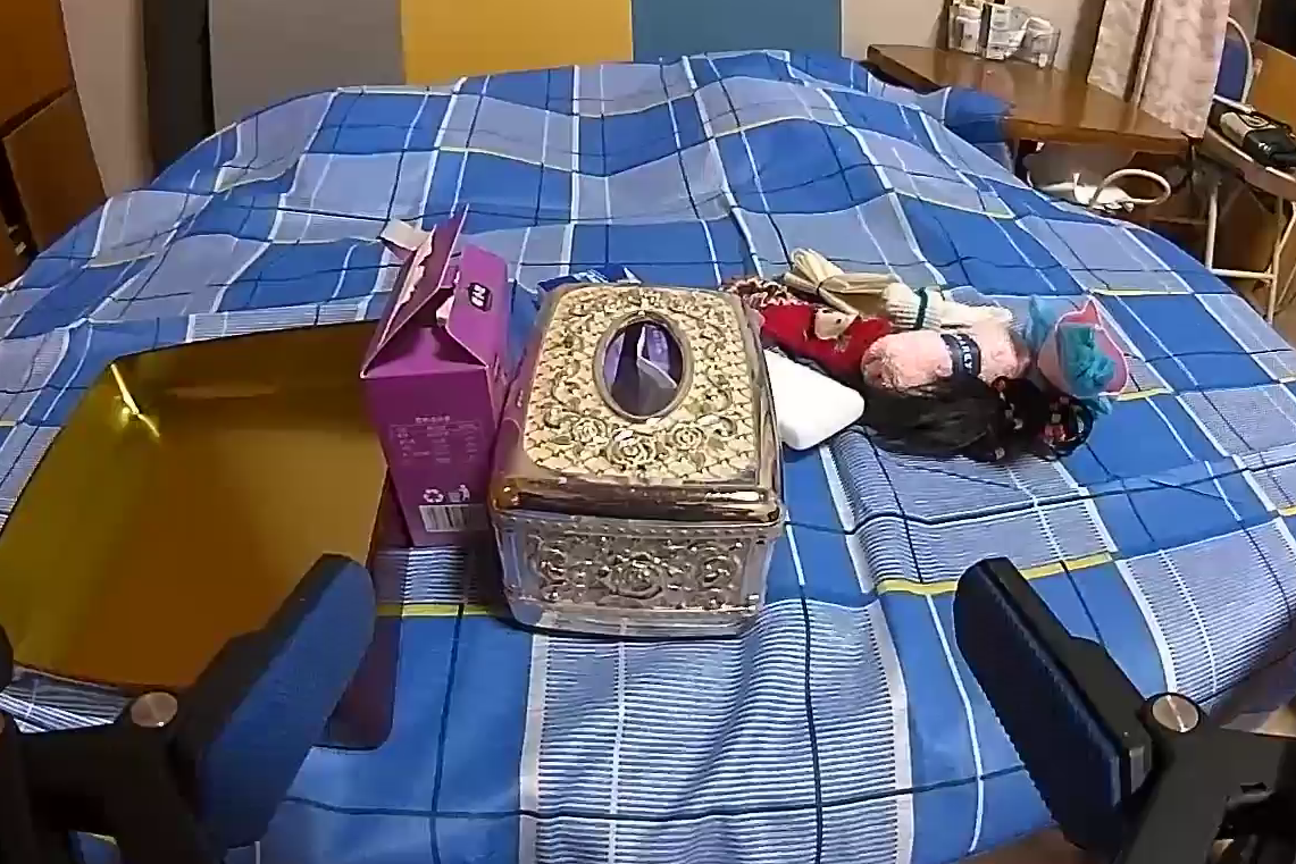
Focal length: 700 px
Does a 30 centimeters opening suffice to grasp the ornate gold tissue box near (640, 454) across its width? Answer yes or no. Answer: yes
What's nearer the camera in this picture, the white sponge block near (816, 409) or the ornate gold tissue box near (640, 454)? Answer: ornate gold tissue box
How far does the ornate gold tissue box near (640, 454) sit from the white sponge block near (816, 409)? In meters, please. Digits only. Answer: 0.176
